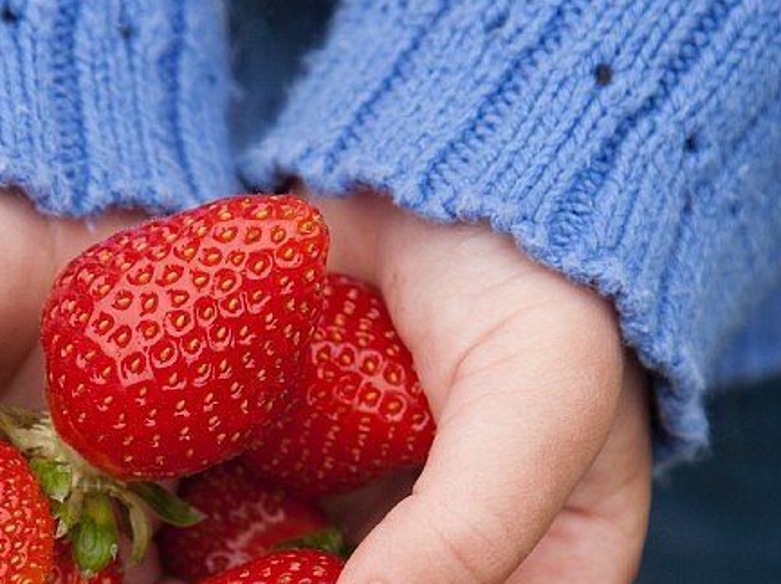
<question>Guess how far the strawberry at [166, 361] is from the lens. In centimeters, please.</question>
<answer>about 44.3 centimeters</answer>
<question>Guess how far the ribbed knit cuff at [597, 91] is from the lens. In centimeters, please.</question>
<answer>about 45.0 centimeters</answer>
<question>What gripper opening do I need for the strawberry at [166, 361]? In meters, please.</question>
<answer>about 0.038 meters</answer>
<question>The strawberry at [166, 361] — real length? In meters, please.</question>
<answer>about 0.060 meters</answer>
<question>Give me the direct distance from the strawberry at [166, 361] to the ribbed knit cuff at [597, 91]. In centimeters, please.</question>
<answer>about 7.8 centimeters</answer>
